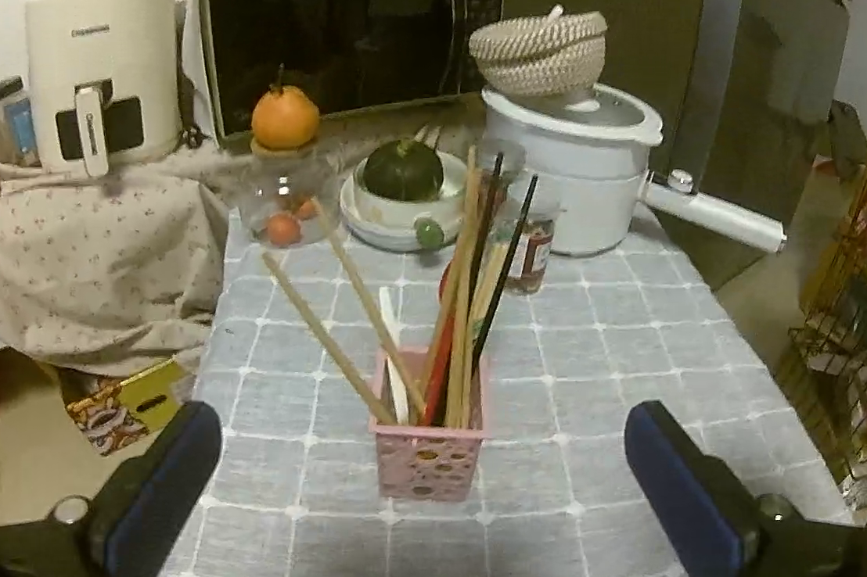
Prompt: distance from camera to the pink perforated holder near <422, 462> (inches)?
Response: 12.0

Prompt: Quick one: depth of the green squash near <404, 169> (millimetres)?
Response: 574

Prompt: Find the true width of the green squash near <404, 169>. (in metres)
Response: 0.098

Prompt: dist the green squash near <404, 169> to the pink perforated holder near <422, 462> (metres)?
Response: 0.369

